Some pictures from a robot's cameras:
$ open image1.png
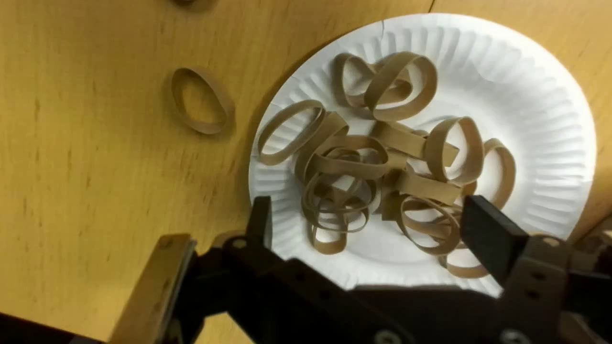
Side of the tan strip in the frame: left.
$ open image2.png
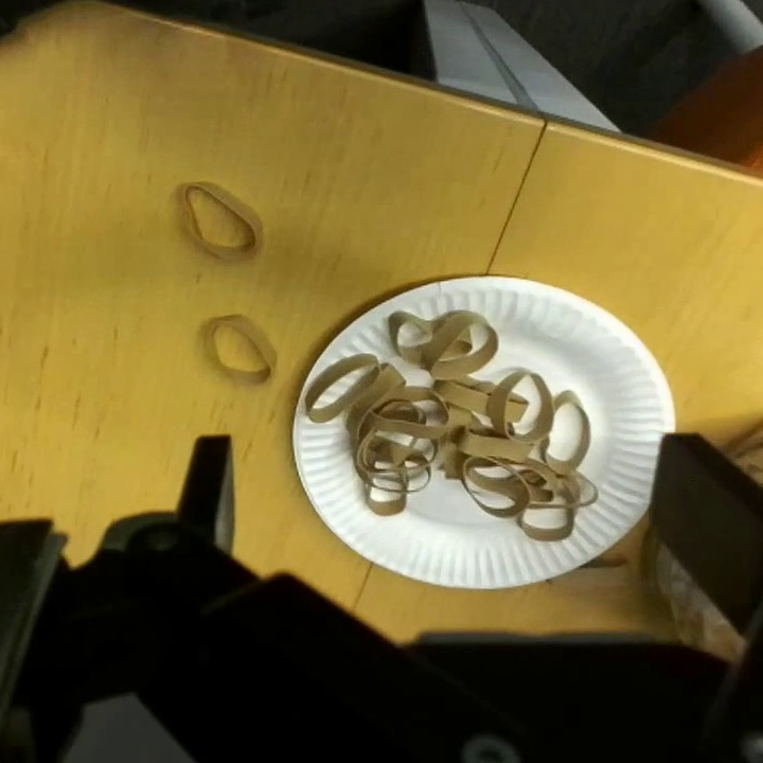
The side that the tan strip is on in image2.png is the left.
